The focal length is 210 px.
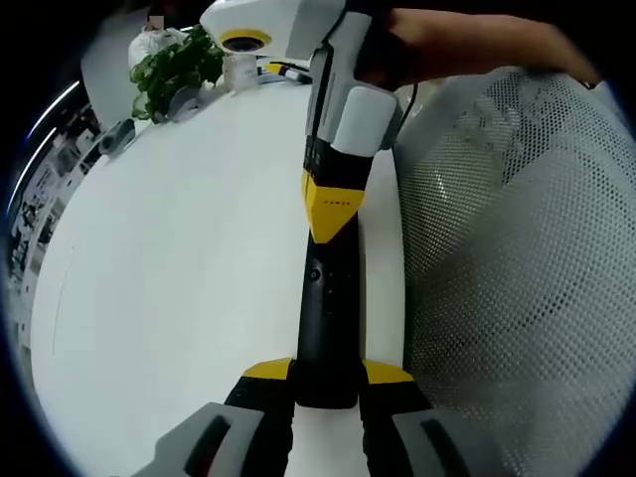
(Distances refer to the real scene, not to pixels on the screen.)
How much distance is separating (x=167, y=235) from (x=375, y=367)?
222 mm

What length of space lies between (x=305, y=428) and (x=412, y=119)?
0.307m

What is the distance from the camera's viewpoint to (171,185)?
21.3 cm

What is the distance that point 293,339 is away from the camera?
12.9 centimetres

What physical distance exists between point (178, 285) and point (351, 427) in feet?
0.565

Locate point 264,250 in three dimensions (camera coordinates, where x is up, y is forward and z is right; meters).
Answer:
(0.003, 0.162, -0.051)

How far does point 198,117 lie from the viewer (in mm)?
332

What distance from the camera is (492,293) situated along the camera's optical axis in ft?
0.308

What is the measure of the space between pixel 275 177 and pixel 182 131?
0.325 metres

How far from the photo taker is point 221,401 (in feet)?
0.341

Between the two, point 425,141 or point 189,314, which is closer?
point 189,314

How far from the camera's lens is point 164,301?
13.8 centimetres

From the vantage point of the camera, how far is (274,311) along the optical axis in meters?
0.138

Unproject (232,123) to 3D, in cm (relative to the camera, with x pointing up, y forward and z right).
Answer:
(23.0, 28.7, -17.0)

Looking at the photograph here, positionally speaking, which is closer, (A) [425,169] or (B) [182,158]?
(A) [425,169]

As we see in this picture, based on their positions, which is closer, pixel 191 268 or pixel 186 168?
pixel 191 268

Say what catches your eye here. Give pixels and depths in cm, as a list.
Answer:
- black remote (326, 318): 12.5 cm
- white counter (179, 259): 15.8 cm

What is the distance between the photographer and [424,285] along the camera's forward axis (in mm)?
146
